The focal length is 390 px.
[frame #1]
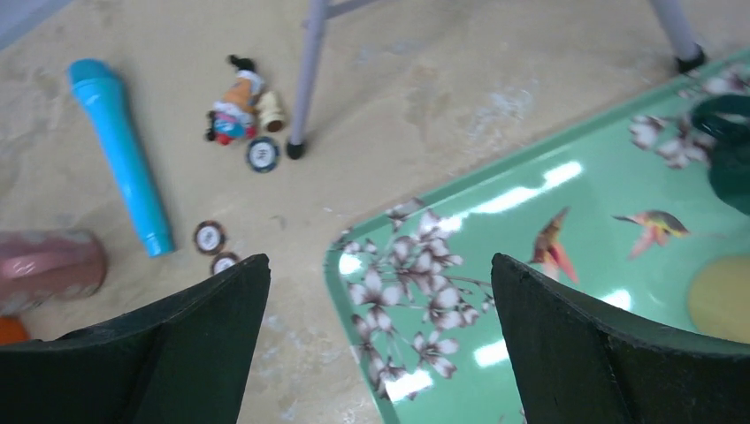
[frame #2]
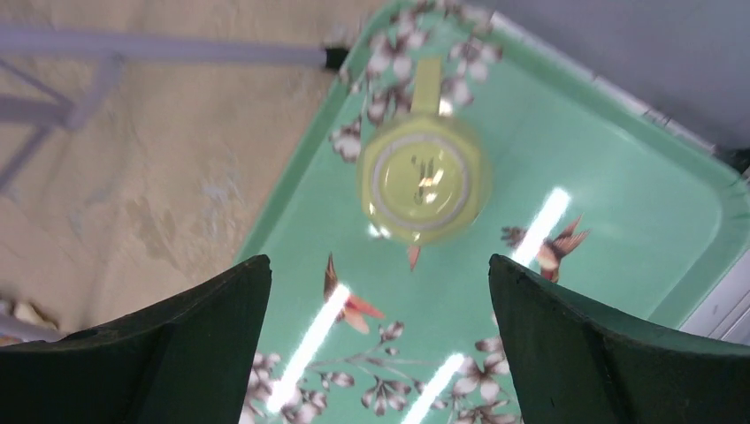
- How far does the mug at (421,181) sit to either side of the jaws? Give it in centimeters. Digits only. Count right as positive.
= +2.1
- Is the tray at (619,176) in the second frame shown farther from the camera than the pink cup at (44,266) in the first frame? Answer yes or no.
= No
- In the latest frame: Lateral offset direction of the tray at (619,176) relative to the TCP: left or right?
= right
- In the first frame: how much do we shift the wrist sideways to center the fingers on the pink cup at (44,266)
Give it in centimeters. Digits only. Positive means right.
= -31.9
